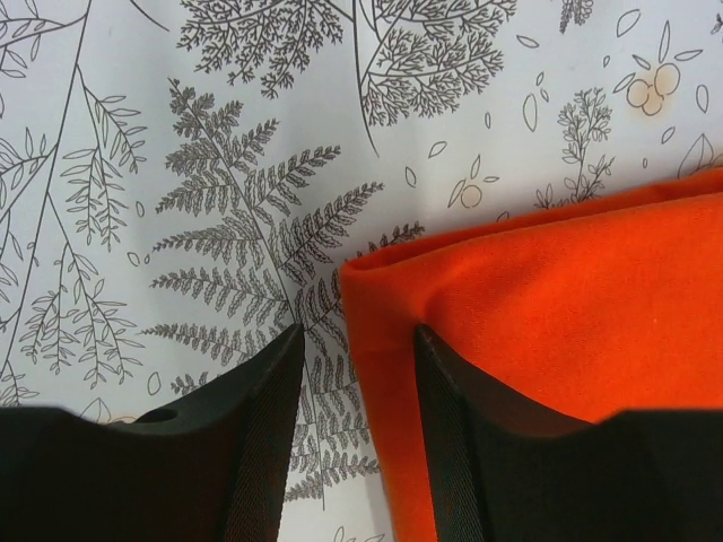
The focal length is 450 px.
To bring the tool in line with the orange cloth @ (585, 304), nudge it right.
